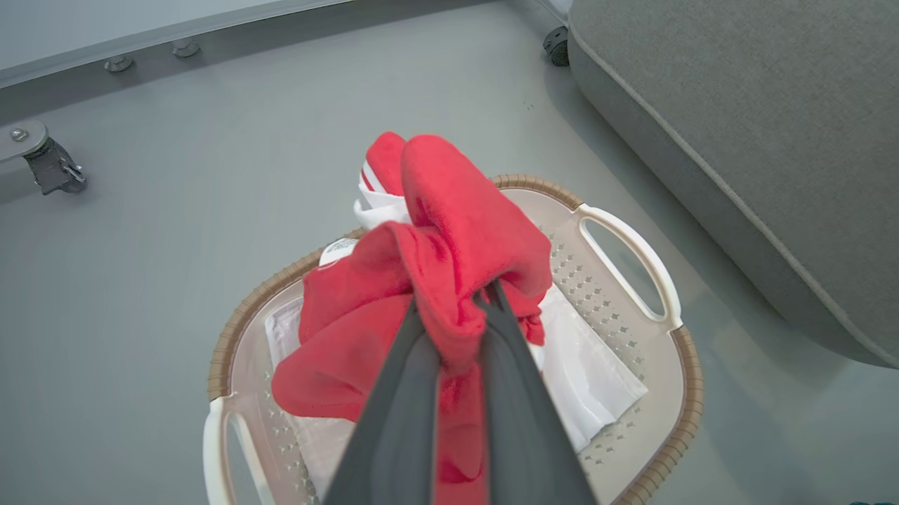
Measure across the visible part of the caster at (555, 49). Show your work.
True size ≈ 5.8 cm
Edges: (554, 29), (556, 66)
Size in pixels = √((556 − 554)² + (66 − 29)²) = 37 px
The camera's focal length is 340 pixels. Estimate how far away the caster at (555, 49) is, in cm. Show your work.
Depth = focal length × true size ÷ size in pixels = 340 × 5.8 ÷ 37 = 53.3 cm
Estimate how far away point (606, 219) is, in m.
0.26
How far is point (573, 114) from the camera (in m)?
0.55
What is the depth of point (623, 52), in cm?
39.5
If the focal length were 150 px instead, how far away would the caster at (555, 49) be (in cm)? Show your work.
Depth = focal length × true size ÷ size in pixels = 150 × 5.8 ÷ 37 = 23.5 cm
